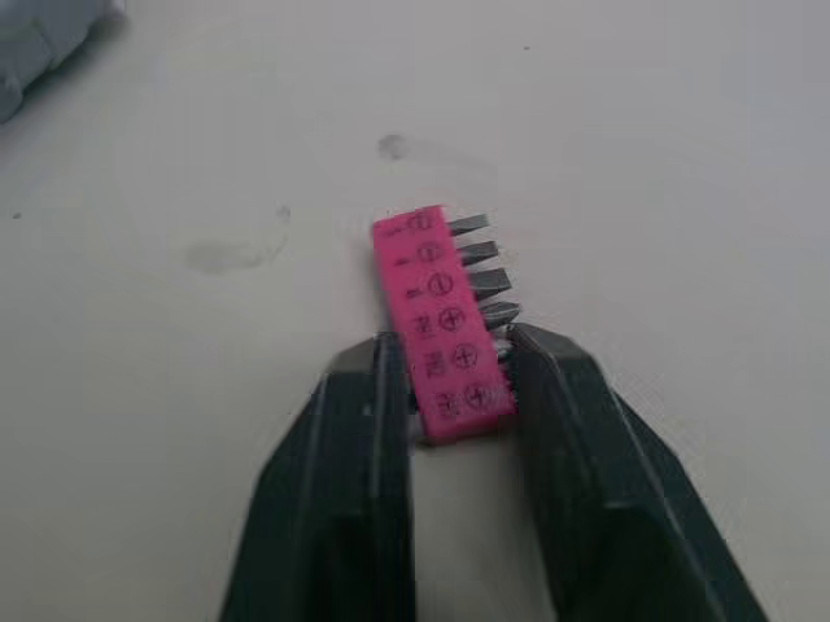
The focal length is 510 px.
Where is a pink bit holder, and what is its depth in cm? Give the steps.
Location: (436, 305)
Endpoints: (407, 213), (474, 433)
Size in the image = √((474 − 407)² + (433 − 213)²) = 230 px
True size ≈ 4.7 cm
Depth = focal length × true size ÷ size in the image = 510 × 4.7 ÷ 230 = 10.4 cm
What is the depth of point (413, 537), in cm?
8.2
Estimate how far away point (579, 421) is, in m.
0.064
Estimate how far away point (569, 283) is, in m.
0.110
